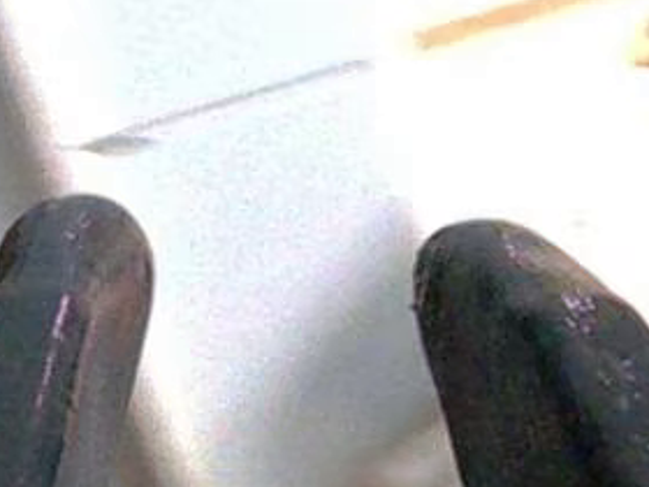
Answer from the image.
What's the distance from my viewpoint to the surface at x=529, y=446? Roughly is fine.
From the lens, the surface at x=529, y=446 is about 0.08 m away.
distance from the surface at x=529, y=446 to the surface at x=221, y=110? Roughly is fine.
Straight-line distance, the surface at x=529, y=446 to the surface at x=221, y=110: 0.31 m.
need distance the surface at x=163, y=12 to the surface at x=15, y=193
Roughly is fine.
The actual distance between the surface at x=163, y=12 and the surface at x=15, y=193 is close to 0.09 m.
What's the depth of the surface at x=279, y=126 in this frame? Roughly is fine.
The surface at x=279, y=126 sits 0.39 m from the camera.
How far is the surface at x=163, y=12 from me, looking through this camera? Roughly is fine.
Looking through the camera, the surface at x=163, y=12 is about 0.35 m away.
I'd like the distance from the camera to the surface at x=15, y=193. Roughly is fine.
Looking through the camera, the surface at x=15, y=193 is about 0.36 m away.
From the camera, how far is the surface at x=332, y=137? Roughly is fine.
The distance between the lens and the surface at x=332, y=137 is 0.40 m.
